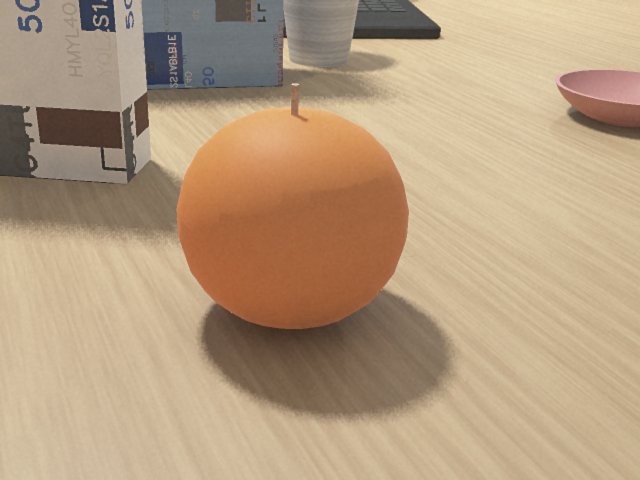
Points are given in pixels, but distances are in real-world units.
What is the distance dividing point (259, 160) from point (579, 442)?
4.98 inches

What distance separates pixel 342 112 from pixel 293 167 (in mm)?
298

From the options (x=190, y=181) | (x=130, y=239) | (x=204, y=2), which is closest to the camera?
(x=190, y=181)

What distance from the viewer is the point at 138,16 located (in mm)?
409

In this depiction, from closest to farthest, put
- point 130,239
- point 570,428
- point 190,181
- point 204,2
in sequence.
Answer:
1. point 570,428
2. point 190,181
3. point 130,239
4. point 204,2

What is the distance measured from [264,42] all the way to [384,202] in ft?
1.151

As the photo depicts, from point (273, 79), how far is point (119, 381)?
374 millimetres

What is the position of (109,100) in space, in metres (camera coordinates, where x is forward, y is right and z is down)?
(0.394, -0.101, -0.067)

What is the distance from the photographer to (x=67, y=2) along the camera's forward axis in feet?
1.234

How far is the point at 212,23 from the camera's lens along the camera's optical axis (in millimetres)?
568

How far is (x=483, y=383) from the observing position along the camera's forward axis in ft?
0.862

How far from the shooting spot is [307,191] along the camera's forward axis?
0.248m

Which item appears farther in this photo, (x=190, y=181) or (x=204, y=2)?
(x=204, y=2)

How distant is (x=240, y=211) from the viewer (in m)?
0.250

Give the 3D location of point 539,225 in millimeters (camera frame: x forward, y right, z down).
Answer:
(380, 102, -7)

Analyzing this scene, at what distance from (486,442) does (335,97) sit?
0.376m

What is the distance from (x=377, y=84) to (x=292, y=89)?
0.355 m

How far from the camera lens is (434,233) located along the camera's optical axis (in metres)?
0.368

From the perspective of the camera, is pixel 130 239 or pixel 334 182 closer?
pixel 334 182

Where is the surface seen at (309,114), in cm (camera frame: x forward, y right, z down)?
(27.2, -0.3, -4.2)

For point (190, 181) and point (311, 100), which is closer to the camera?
point (190, 181)

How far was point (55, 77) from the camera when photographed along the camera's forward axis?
1.286 ft

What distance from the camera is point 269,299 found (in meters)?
0.258
